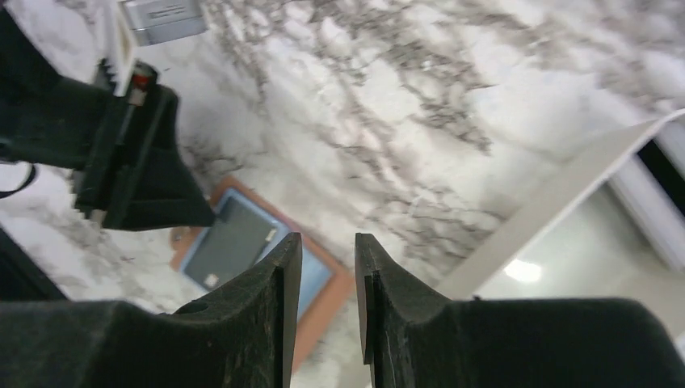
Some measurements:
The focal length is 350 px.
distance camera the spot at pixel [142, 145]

21.8 cm

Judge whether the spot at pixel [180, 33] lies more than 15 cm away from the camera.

Yes

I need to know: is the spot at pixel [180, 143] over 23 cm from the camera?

Yes

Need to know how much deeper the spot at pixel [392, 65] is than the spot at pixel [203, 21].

8.7 cm

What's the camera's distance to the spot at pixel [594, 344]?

3.1 cm

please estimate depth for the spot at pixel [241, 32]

31.9 cm

